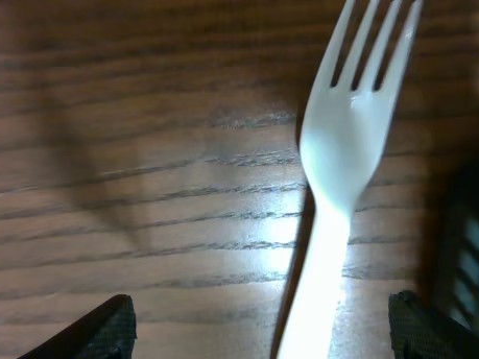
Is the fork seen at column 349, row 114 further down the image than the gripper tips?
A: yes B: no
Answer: B: no
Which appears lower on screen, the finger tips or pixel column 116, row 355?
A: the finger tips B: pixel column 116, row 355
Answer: B: pixel column 116, row 355
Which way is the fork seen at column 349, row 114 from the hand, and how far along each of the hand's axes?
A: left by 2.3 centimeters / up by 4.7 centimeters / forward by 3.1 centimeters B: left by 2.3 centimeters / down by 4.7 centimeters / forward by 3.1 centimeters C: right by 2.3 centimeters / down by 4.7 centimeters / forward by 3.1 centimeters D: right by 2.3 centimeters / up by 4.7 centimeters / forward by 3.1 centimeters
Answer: D: right by 2.3 centimeters / up by 4.7 centimeters / forward by 3.1 centimeters
